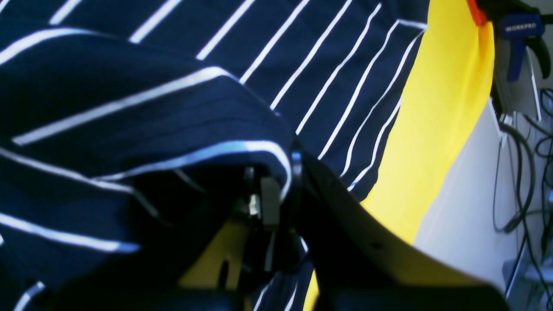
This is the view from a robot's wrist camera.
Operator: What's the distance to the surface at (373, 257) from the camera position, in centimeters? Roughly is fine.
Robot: ~5 centimeters.
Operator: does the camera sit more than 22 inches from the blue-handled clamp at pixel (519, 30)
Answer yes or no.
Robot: No.
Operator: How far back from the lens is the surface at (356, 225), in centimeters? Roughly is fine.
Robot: ~6 centimeters.
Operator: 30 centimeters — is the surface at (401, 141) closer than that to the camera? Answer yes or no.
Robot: Yes.
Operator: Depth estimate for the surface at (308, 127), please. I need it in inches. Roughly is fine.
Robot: ~7 inches.
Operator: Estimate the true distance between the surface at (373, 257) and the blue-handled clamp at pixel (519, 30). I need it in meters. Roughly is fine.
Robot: ~0.45 meters.
